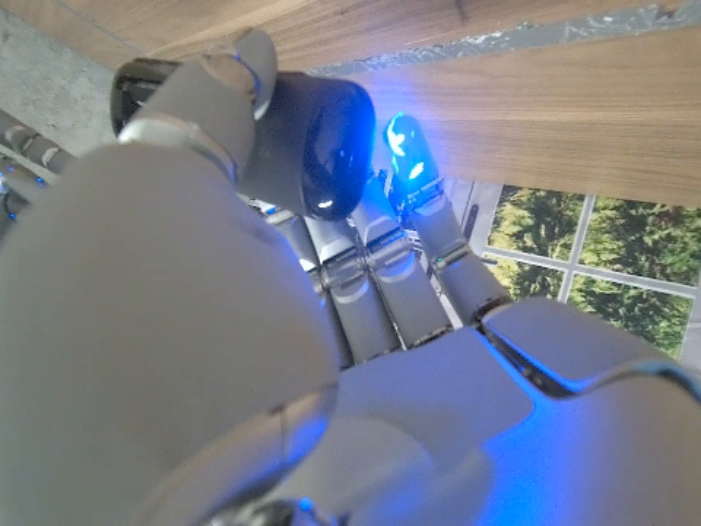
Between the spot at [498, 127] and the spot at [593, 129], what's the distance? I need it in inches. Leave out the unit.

3.4

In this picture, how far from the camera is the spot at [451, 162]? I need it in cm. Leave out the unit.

46.7

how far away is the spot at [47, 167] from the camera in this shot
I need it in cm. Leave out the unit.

22.0

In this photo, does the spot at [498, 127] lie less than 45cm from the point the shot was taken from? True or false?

True.

